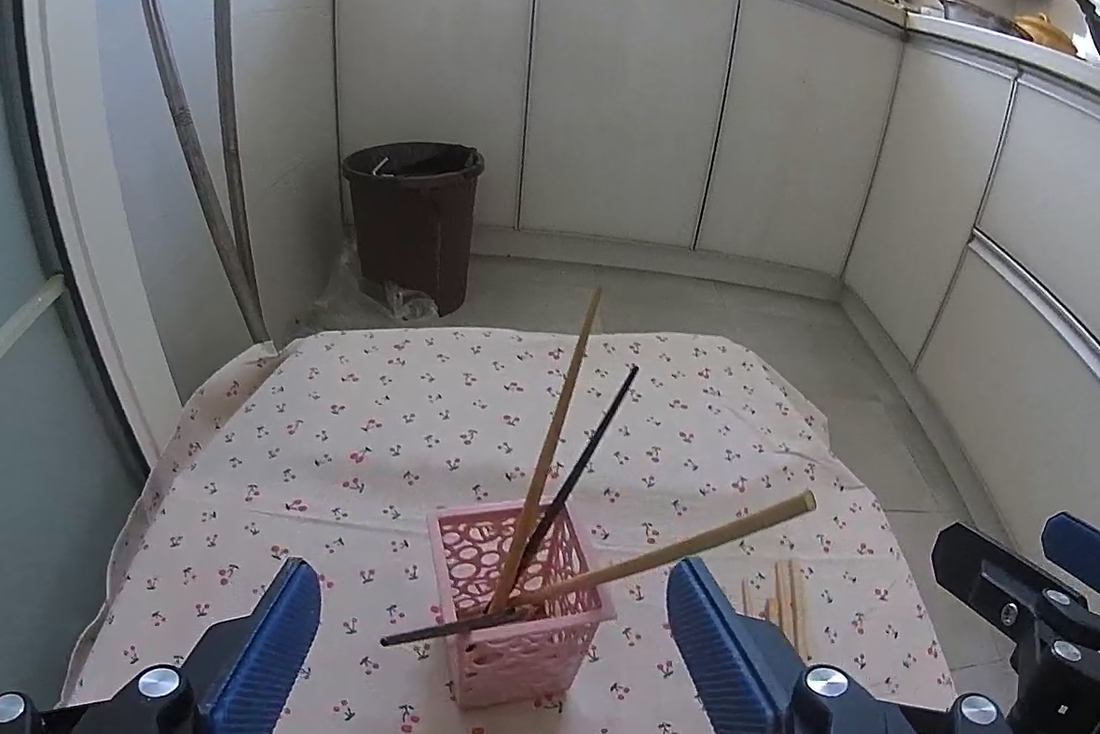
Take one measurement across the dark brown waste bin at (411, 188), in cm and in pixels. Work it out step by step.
Real size: about 21.7 cm
Opposite edges: (353, 216), (471, 233)
Size in the image = sqrt((471 - 353)^2 + (233 - 216)^2) = 119 px
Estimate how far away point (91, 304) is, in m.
0.332
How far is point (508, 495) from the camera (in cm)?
42.6
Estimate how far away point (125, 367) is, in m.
0.385
